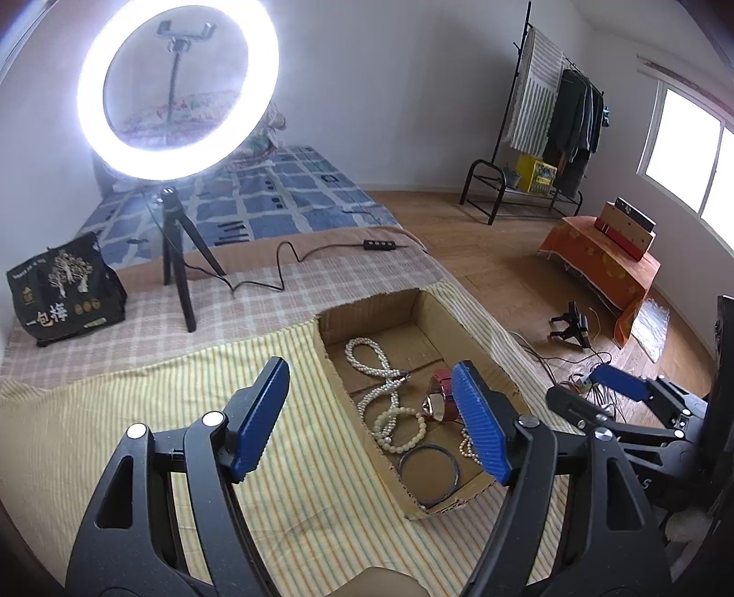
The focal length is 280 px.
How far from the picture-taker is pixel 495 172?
190.9 cm

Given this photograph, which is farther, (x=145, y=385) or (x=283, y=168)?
(x=283, y=168)

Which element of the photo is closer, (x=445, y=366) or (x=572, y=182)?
(x=445, y=366)

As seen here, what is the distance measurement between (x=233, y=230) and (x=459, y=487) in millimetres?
654

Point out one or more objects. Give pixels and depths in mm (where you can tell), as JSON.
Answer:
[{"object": "red-strapped watch", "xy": [442, 394]}, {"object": "bead bracelet", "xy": [399, 427]}, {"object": "black bag", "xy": [63, 286]}, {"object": "pearl necklace", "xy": [368, 356]}, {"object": "shallow cardboard box", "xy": [476, 342], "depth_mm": 331}, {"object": "dark bangle", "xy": [428, 473]}]

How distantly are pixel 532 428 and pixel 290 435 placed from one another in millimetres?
266

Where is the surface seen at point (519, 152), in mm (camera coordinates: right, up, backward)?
(1179, 1067, -1785)

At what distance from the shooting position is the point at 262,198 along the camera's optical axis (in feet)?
2.512

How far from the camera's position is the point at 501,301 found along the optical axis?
107.6cm

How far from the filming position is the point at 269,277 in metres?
0.468

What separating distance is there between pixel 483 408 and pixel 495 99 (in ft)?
7.734

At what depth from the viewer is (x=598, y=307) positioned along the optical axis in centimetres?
119.3

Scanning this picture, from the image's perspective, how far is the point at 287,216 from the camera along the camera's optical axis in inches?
27.12

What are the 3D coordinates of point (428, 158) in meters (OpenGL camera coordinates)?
(0.429, 0.928, -1.819)

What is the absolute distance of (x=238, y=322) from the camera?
0.380 metres

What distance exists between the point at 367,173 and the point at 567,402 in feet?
5.883

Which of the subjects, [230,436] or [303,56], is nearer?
[230,436]

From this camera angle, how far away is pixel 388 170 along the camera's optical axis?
1.764m
